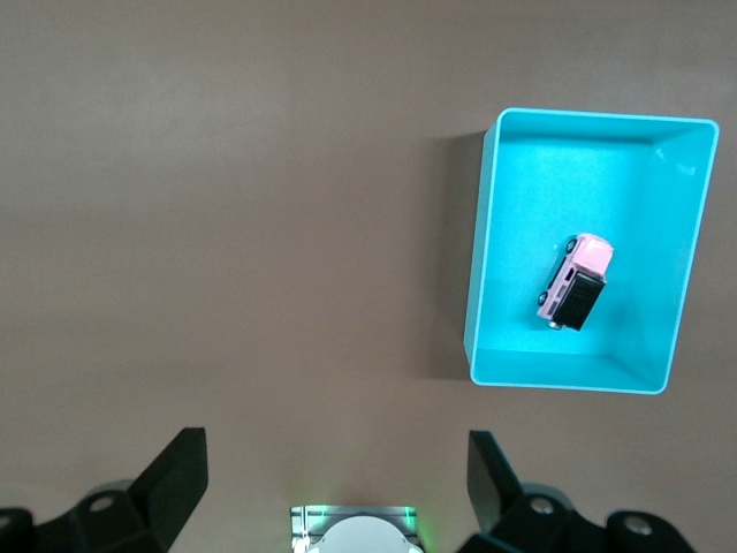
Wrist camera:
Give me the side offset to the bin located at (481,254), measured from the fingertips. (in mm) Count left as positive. -143
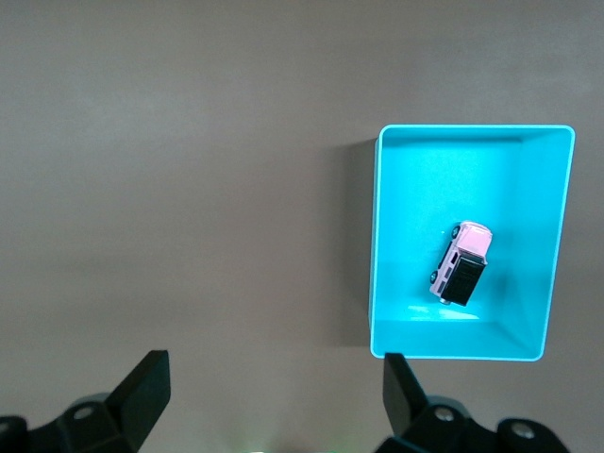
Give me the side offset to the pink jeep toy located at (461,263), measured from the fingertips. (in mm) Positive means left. -242
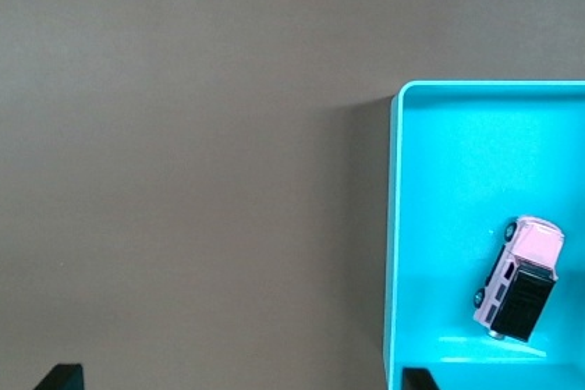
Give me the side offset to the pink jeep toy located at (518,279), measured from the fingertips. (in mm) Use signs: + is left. -246
